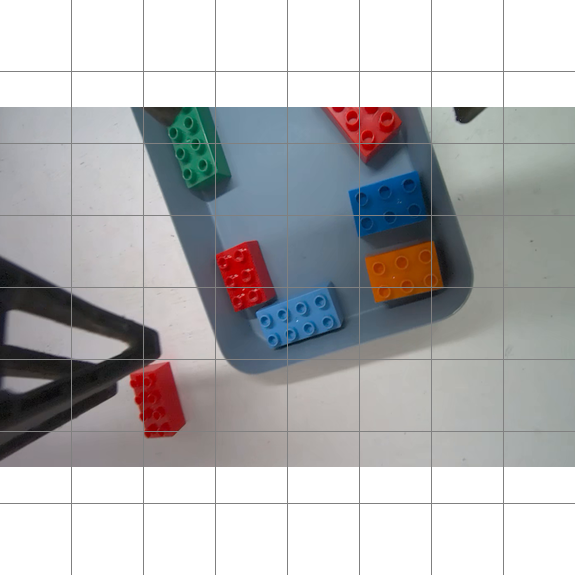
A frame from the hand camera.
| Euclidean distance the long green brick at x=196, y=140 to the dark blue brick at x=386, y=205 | 15.6cm. |
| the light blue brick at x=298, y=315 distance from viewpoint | 22.1cm. |
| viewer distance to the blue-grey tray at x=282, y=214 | 23.2cm. |
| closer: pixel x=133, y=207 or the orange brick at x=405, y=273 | The orange brick at x=405, y=273. |
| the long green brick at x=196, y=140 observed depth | 22.1cm. |
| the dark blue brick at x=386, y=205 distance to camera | 18.4cm. |
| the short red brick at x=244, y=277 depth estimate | 23.0cm. |
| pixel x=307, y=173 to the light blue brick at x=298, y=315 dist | 10.6cm. |
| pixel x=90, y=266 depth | 31.3cm. |
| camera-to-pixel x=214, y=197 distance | 25.1cm. |
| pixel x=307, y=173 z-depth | 21.8cm. |
